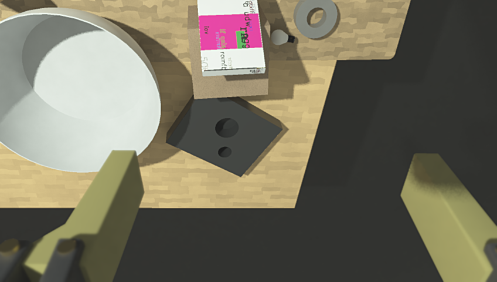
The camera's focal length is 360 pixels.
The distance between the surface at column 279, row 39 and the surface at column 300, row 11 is 0.053 metres.
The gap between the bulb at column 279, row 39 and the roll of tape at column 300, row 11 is 0.011 metres.
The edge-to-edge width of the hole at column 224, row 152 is 0.026 metres.
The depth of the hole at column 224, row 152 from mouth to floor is 0.029 metres.
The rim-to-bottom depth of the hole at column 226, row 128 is 0.029 metres.
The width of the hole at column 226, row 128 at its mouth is 0.043 metres.
